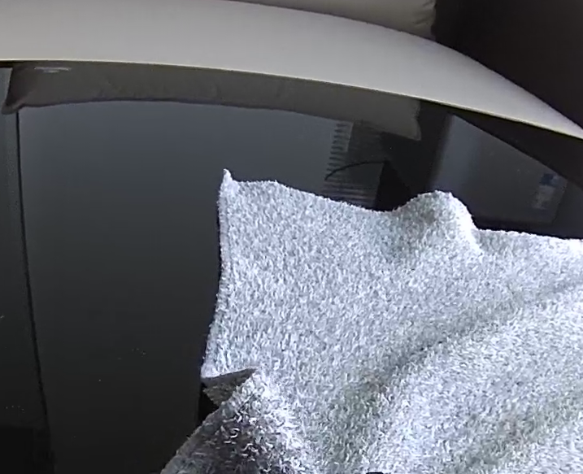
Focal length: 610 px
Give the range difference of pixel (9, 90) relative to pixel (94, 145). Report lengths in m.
0.079
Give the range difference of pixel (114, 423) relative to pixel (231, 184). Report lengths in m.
-0.155
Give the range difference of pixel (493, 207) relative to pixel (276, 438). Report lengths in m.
0.237
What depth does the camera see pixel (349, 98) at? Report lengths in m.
0.560
